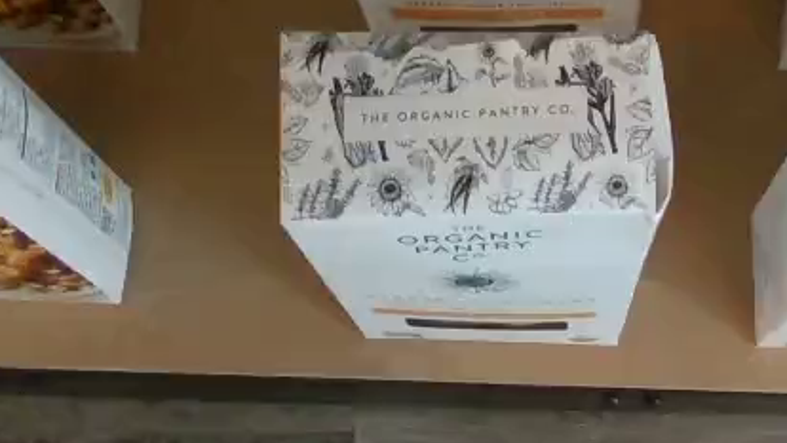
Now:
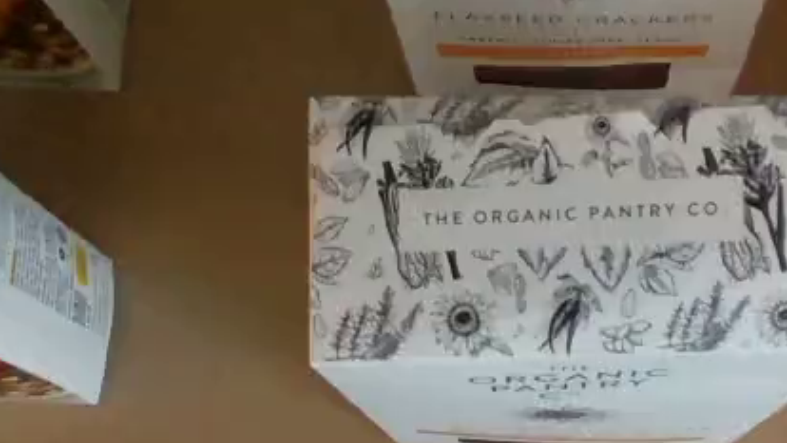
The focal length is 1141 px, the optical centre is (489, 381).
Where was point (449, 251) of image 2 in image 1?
[380, 141]
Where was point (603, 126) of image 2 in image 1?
[490, 51]
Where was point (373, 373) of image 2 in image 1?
[327, 231]
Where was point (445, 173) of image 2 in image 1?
[377, 86]
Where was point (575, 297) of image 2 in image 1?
[468, 173]
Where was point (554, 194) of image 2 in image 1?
[454, 100]
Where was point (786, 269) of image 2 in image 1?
[616, 151]
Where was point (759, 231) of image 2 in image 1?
[597, 124]
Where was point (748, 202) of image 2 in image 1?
[590, 104]
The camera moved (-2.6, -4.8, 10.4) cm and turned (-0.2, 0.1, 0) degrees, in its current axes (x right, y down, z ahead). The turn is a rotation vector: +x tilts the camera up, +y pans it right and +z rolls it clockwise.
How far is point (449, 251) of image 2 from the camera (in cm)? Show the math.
In image 1: (380, 141)
Lens distortion: small
With the camera's turn undone = (380, 141) rotated by (0.2, -0.1, 0) degrees = (378, 137)
Parallax in y = 137 - 251 = -114 px
Pixels from centre = 137 - 381 = -244 px
Depth = (focal length × move down - pixels from centre × move ahead) / parallax = (1141 × (-4.8) - (-244) × 10.4) / (-114) = (-5476.8 - (-2537.6)) / (-114) = -2939.2 / (-114) = 25.8 cm
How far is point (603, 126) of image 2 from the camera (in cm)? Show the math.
In image 1: (490, 51)
Lens distortion: small
With the camera's turn undone = (490, 51) rotated by (0.2, -0.1, 0) degrees = (488, 47)
Parallax in x = 488 - 603 = -115 px
Pixels from centre = 488 - 489 = -1 px
Depth = (focal length × move right - pixels from centre × move ahead) / parallax = (1141 × (-2.6) - (-1) × 10.4) / (-115) = (-2966.6 - (-10.4)) / (-115) = -2956.2 / (-115) = 25.7 cm
